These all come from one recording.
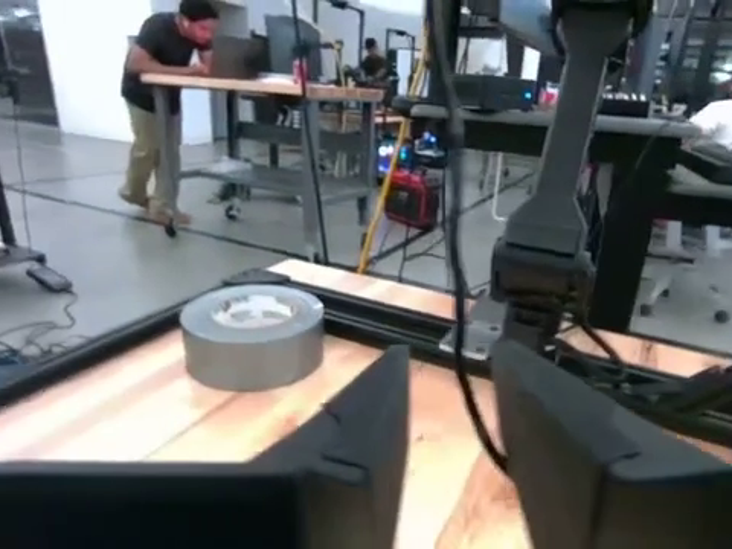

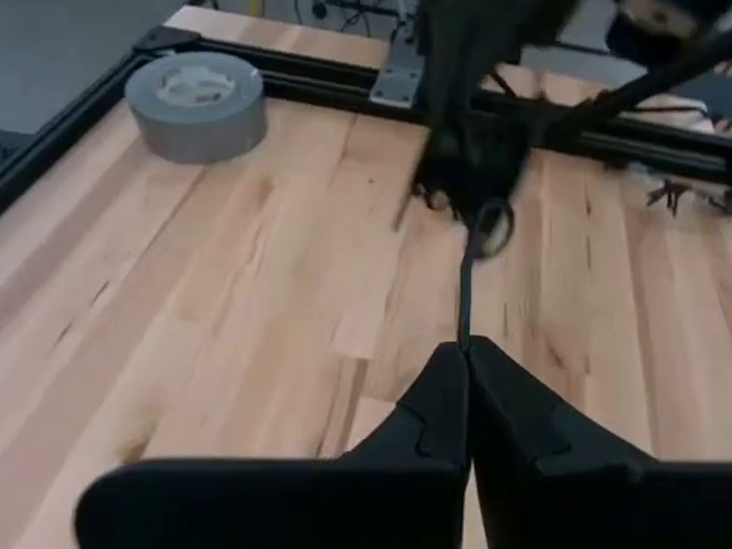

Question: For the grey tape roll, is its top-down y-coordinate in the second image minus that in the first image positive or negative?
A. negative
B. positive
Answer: A

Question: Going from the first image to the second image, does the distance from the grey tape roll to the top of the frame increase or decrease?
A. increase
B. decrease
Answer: B

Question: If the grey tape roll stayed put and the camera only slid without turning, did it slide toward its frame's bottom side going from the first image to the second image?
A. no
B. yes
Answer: B

